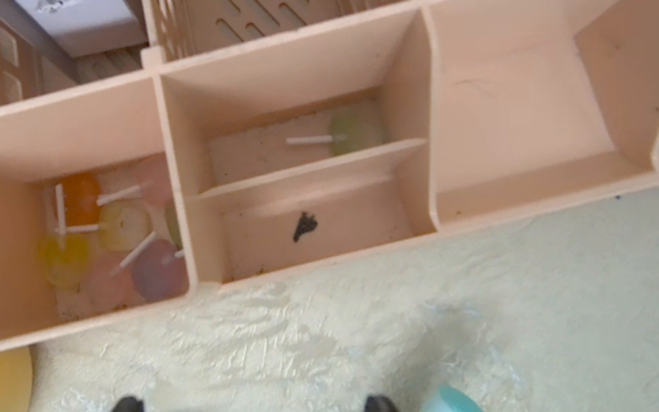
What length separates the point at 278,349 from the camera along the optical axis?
0.219 metres

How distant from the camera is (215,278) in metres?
0.159

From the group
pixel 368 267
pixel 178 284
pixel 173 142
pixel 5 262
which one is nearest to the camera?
pixel 173 142

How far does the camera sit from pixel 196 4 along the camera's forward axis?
0.233 m

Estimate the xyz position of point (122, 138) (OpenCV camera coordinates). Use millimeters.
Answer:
(-81, -25, 175)

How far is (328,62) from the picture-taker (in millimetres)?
161

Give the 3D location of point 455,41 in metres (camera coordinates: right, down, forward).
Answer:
(0.043, -0.055, 0.175)

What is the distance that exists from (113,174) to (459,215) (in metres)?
0.147

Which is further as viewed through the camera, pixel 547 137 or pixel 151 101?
pixel 547 137

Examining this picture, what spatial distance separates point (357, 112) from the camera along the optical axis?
0.211 metres

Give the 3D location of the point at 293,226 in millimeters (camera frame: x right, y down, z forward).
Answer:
(-17, 8, 208)

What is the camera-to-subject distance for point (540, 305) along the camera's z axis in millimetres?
231

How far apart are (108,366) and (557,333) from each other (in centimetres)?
19.9

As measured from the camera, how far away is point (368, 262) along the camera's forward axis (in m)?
0.227

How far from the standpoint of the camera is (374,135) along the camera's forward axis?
20.9 cm

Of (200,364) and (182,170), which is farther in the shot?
(200,364)

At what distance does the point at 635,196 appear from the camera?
241 mm

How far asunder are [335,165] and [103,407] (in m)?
0.150

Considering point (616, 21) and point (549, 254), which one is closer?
point (616, 21)

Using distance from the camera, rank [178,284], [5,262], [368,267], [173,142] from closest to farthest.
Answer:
1. [173,142]
2. [5,262]
3. [178,284]
4. [368,267]

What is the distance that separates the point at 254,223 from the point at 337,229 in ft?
0.117

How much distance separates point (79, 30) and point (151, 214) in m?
0.081
